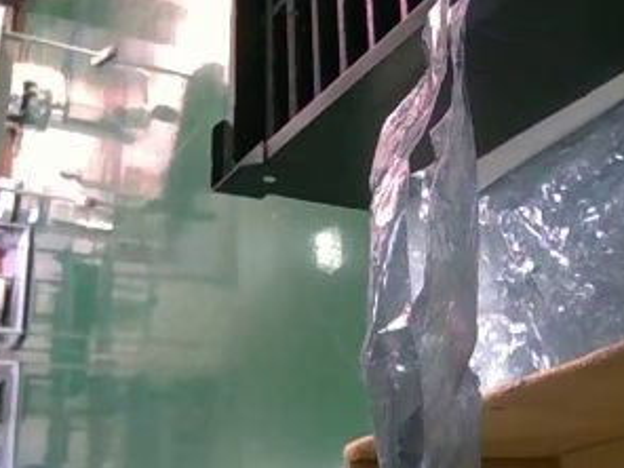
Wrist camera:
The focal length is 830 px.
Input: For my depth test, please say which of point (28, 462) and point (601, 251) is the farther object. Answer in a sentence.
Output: My answer is point (28, 462).
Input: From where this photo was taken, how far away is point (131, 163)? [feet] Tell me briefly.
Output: 15.5 ft.
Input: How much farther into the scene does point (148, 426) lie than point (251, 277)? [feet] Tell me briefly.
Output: 2.6 ft more distance.
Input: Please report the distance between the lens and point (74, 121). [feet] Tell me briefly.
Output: 19.8 ft or so.
